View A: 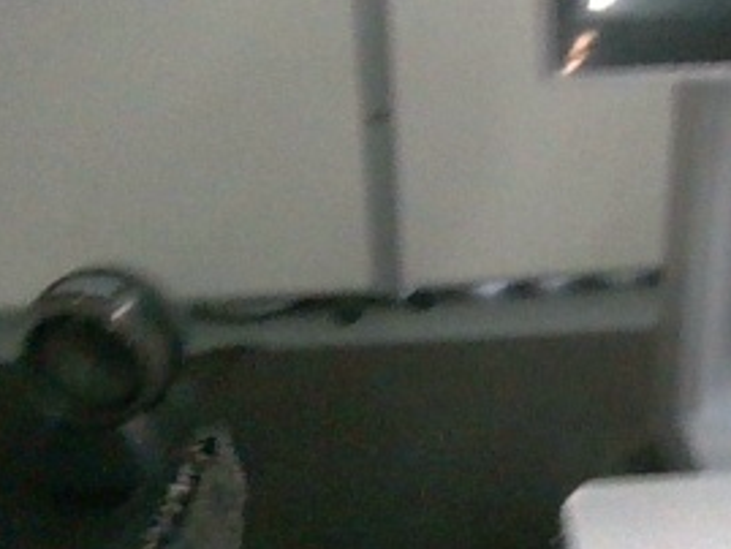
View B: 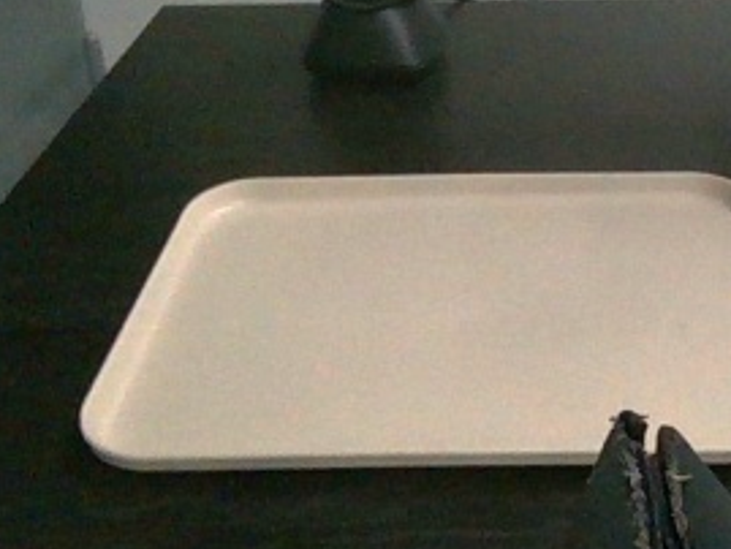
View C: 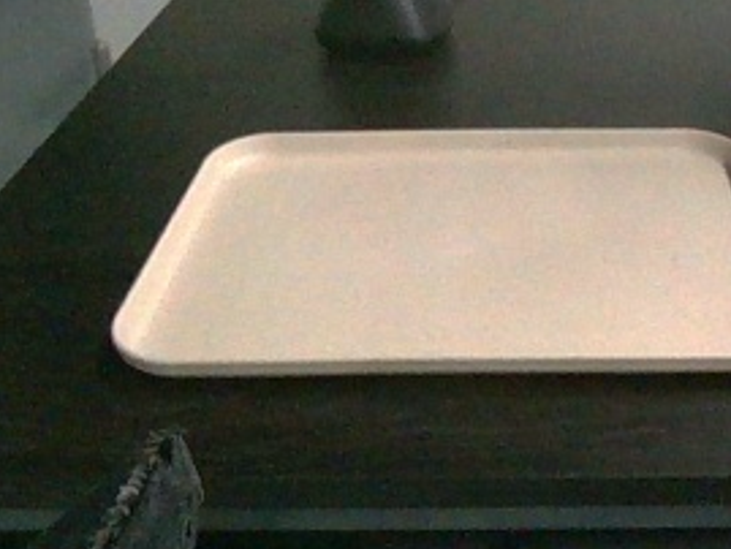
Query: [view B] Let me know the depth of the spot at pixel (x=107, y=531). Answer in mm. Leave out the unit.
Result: 422
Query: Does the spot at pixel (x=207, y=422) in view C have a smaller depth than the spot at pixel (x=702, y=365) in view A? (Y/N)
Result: Y
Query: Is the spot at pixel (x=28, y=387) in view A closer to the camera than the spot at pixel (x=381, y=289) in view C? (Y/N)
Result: N
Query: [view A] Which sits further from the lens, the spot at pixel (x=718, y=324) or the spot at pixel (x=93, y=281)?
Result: spot at pixel (x=93, y=281)
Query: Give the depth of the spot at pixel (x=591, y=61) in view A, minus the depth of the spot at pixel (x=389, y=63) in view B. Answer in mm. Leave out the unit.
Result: -300
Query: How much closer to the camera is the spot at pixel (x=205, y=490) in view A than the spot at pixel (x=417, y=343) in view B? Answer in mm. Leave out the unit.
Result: 397
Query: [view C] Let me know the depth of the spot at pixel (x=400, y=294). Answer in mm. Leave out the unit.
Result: 513
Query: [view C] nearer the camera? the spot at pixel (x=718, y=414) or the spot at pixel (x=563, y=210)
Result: spot at pixel (x=718, y=414)
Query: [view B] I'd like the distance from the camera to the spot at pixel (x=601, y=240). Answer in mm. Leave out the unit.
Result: 547
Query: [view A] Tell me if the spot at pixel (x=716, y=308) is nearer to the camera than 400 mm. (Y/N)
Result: N
